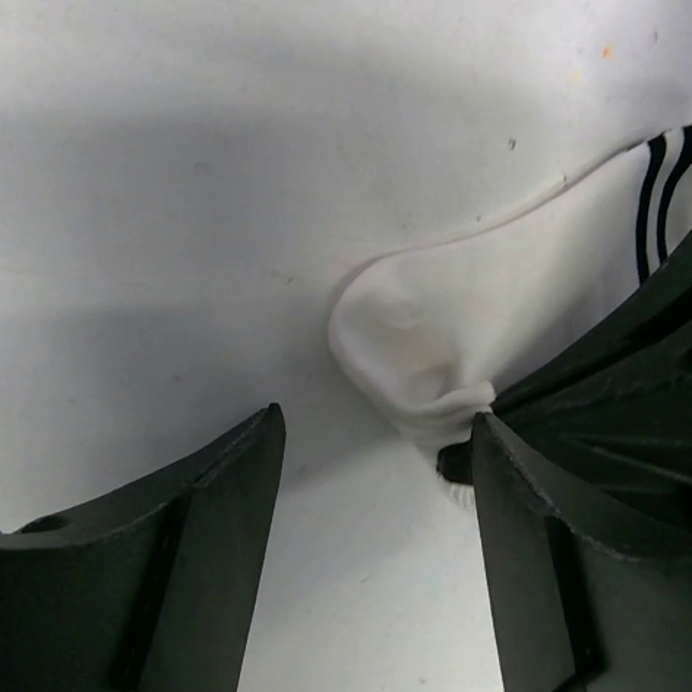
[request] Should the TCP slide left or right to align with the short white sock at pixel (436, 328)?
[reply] right
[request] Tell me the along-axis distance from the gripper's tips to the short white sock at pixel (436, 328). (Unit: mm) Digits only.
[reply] 34
